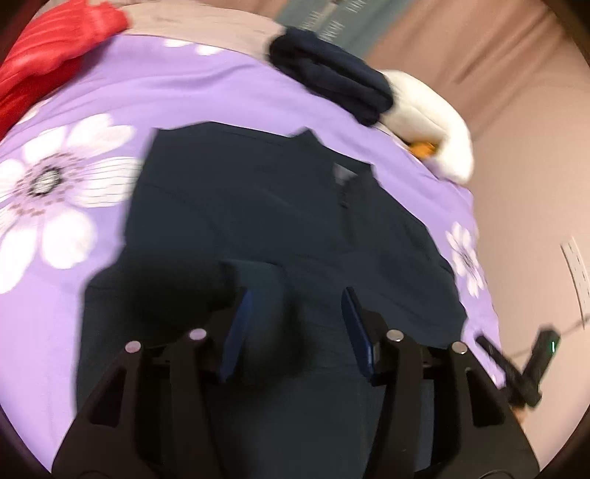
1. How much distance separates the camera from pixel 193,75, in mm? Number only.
312
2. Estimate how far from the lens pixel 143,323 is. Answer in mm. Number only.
134
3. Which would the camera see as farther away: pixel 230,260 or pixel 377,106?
pixel 377,106
